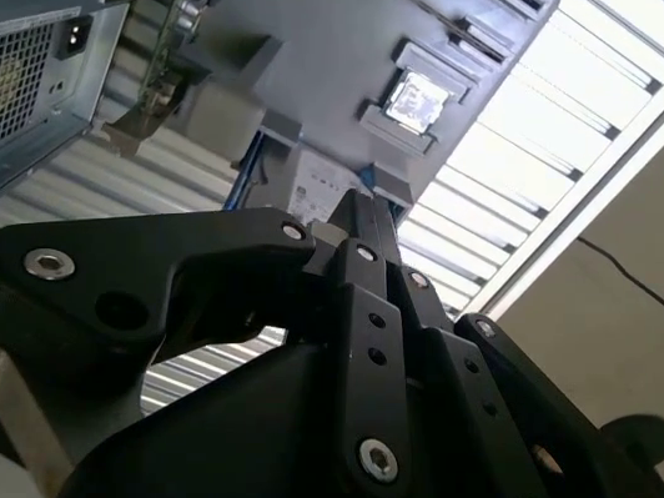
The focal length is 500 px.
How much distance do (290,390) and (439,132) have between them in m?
0.301

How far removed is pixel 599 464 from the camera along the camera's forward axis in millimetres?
83

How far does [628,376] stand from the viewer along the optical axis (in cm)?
161.0

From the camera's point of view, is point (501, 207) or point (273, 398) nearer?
point (273, 398)

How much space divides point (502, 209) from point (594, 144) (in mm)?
82

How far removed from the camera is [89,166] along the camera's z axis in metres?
0.383

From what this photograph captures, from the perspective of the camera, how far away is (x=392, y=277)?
0.123 metres

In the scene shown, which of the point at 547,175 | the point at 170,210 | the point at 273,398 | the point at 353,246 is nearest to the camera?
the point at 273,398

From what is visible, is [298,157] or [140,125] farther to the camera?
[298,157]

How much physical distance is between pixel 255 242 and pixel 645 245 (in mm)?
1507

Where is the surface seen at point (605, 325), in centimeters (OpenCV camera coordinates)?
(84.0, 23.3, 148.9)

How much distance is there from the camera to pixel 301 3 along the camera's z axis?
0.306 m

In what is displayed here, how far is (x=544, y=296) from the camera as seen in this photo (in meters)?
1.436

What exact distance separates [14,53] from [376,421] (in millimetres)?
267

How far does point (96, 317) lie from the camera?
6.7 cm

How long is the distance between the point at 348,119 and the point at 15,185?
0.690 feet

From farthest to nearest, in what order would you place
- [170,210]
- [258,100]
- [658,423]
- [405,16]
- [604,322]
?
[658,423], [604,322], [170,210], [405,16], [258,100]

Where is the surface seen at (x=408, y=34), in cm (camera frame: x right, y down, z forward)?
(5.0, -14.0, 31.4)

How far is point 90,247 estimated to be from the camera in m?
0.078

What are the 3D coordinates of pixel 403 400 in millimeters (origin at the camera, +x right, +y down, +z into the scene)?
(11, 23, 75)

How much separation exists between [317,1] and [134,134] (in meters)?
0.147

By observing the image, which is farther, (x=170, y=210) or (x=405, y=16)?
(x=170, y=210)

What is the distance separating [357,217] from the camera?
0.145 meters
